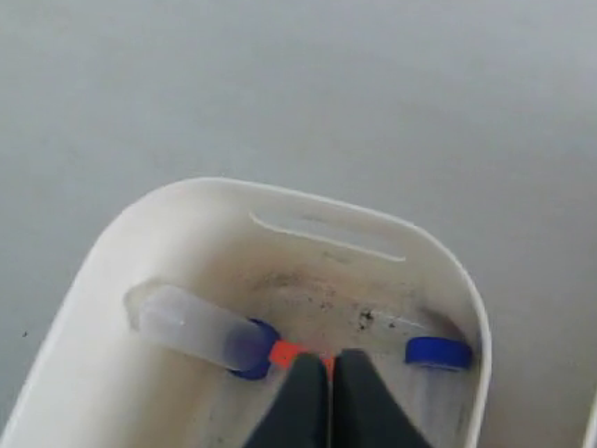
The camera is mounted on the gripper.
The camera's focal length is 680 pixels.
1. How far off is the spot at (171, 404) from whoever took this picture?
about 38.6 cm
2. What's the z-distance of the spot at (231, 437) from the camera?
about 8.8 cm
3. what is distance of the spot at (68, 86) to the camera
about 52.4 cm
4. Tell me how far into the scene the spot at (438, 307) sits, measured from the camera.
about 35.8 cm
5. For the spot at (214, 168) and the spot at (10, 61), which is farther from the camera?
the spot at (10, 61)
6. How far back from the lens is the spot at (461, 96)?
about 43.0 cm
